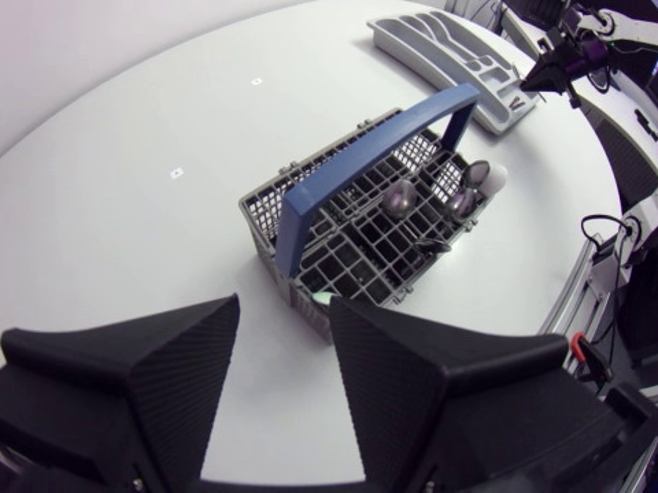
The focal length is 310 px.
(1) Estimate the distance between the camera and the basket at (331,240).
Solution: 251 mm
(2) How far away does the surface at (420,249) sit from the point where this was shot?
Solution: 258 mm
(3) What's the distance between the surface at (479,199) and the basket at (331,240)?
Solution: 169 mm
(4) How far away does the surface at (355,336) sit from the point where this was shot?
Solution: 88 mm
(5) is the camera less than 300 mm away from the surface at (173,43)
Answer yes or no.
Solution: no
